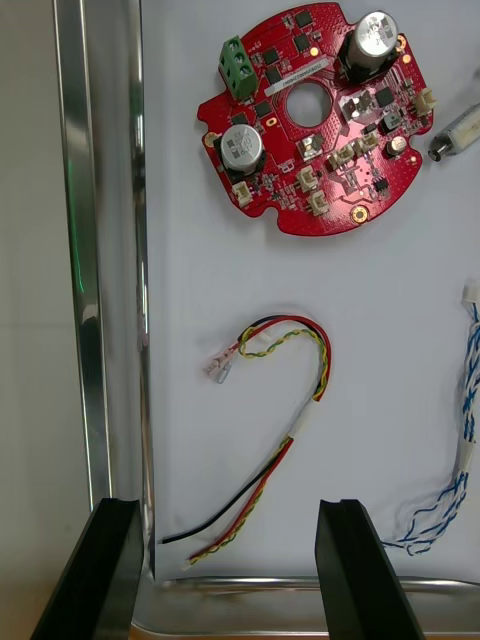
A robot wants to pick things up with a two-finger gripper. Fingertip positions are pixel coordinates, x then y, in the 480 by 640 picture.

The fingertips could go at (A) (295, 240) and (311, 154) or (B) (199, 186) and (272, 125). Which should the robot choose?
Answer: B

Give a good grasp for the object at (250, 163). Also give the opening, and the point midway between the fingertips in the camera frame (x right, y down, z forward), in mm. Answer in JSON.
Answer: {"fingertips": [[195, 167], [288, 168]], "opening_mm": 37, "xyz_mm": [4, -61, 159]}

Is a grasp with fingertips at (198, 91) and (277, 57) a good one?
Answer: Yes

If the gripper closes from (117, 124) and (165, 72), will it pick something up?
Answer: No

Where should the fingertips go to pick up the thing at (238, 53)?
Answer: [[201, 92], [273, 56]]

